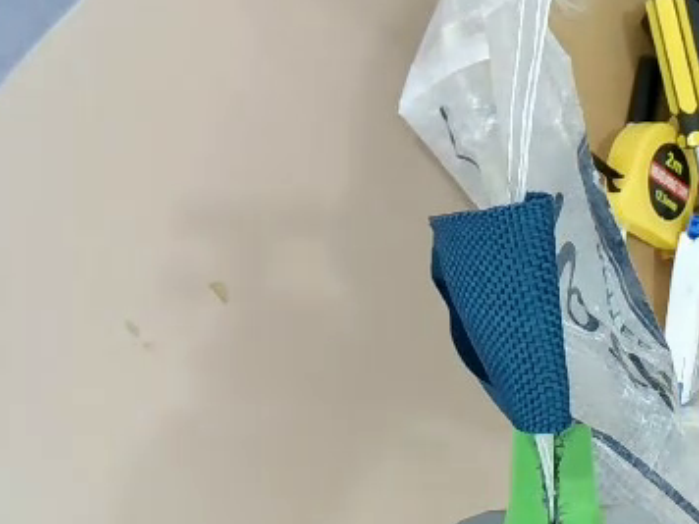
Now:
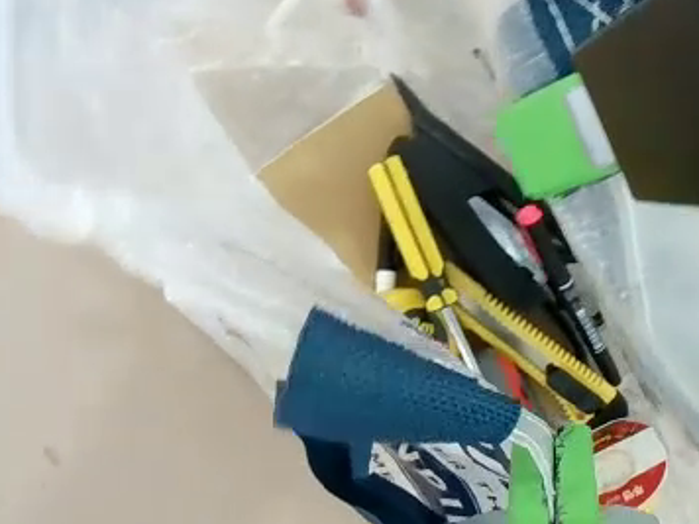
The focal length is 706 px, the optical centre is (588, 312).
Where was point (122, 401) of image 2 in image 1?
[300, 230]
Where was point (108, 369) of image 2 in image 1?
[287, 198]
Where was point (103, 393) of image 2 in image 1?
[279, 223]
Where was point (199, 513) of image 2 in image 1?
[377, 346]
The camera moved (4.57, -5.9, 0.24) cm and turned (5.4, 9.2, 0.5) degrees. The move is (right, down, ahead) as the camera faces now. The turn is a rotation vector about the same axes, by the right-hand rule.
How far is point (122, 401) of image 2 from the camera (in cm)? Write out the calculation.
Same point in image 1: (300, 230)
Lens distortion: too large to triangulate
Depth ≈ 33.2 cm
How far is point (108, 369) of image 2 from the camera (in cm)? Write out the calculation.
Same point in image 1: (287, 198)
Lens distortion: too large to triangulate
Depth ≈ 32.8 cm
